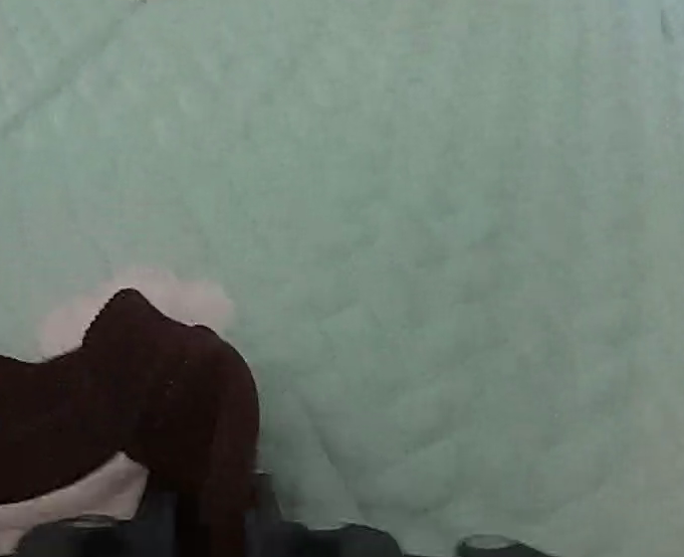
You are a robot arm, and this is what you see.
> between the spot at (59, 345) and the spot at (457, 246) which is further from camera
The spot at (457, 246)
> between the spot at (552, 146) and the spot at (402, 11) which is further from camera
The spot at (402, 11)
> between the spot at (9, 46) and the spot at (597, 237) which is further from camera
The spot at (9, 46)
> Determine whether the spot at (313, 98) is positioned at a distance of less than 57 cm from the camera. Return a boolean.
True
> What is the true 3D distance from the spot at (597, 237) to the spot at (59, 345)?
17.4 cm
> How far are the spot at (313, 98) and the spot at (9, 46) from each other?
14.0 cm
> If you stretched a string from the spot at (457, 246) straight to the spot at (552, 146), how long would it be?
6.8 cm
